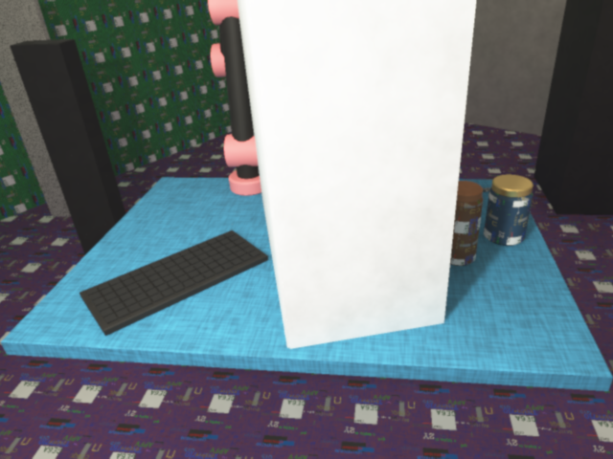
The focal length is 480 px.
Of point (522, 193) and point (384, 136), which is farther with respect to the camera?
point (522, 193)

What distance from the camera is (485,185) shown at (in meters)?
1.115

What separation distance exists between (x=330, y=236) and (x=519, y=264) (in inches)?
16.21

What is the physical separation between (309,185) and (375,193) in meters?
0.084

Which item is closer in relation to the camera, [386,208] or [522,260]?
[386,208]

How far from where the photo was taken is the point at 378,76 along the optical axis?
525mm

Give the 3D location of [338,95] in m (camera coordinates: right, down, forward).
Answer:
(0.035, -0.147, 0.529)

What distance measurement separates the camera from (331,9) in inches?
19.08

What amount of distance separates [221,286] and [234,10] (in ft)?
1.893

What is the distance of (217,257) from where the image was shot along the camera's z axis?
0.894 m

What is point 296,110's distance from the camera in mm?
530

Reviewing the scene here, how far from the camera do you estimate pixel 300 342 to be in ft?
2.294

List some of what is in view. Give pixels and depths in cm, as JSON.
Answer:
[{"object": "jar", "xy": [466, 223], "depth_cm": 79.6}, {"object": "keyboard", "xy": [170, 280], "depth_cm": 84.3}]

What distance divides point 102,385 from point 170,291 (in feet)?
4.342

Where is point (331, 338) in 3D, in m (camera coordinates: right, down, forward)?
(0.037, 0.159, 0.704)

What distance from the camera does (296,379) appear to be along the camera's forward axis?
1.856 m

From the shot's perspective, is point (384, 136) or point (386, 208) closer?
point (384, 136)

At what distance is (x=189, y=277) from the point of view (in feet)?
2.771
